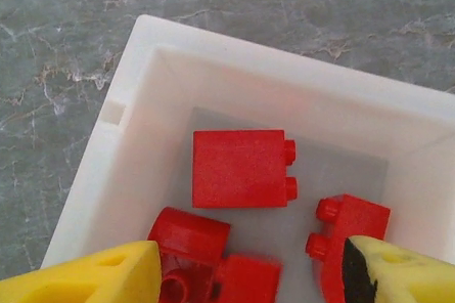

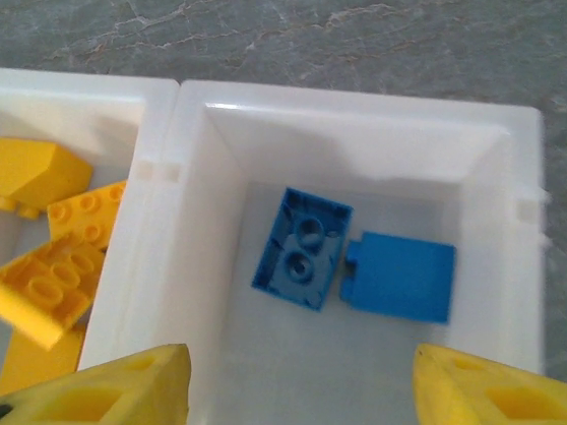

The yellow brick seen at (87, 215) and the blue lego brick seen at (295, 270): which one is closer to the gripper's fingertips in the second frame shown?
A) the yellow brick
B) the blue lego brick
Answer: B)
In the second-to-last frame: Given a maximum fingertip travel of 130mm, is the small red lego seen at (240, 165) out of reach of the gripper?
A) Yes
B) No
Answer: B)
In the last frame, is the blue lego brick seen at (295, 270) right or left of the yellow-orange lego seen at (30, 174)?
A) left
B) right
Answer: B)
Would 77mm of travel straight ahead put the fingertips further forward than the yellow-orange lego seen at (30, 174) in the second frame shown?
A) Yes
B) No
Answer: B)
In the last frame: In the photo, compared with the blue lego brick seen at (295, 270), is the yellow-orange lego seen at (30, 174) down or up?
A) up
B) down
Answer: A)
